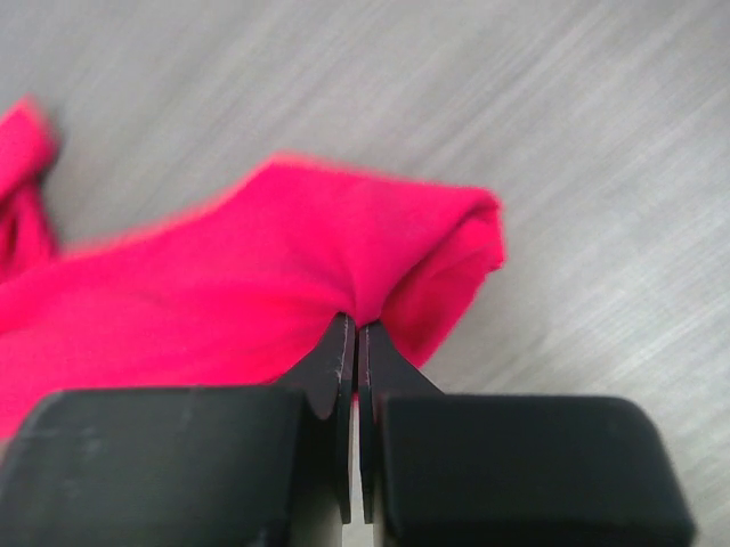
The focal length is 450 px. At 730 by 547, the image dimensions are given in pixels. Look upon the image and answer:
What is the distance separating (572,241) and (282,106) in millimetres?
181

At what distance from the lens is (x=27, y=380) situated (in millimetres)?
285

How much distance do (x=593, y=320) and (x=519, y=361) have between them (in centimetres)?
4.0

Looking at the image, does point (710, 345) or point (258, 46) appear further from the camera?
point (258, 46)

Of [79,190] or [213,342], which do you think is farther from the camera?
[79,190]

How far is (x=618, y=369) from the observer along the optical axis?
20.7cm

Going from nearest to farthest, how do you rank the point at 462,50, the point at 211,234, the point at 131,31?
the point at 462,50 < the point at 211,234 < the point at 131,31

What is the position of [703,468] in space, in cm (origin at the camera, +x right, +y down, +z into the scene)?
(14.9, 8.7, 19.5)

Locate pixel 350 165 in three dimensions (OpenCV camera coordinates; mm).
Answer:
(-9, -61, 254)

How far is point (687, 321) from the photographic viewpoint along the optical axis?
200 mm

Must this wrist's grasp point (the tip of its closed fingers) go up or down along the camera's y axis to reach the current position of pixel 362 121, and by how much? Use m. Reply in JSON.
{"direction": "up", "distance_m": 0.104}

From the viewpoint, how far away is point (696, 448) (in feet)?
0.644

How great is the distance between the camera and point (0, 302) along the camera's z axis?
285mm

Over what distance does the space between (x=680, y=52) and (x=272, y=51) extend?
218mm

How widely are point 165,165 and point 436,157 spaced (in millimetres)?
178

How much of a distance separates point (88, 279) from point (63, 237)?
6.0 centimetres

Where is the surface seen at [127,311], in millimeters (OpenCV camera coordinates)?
(-147, 24, 273)

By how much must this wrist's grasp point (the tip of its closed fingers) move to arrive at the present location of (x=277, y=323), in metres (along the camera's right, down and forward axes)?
(-0.045, 0.009, 0.093)

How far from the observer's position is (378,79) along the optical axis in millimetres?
251

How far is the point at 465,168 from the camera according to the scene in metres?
0.234

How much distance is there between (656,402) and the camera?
20.2 centimetres

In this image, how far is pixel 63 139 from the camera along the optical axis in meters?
0.323

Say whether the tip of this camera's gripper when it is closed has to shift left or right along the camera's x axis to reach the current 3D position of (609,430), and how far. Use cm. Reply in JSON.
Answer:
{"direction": "right", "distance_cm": 2.1}

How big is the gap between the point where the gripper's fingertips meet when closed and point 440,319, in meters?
0.066

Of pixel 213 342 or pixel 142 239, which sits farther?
pixel 142 239

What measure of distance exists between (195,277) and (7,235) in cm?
16.8

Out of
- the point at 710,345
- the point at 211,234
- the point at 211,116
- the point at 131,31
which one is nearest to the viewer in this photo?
the point at 710,345
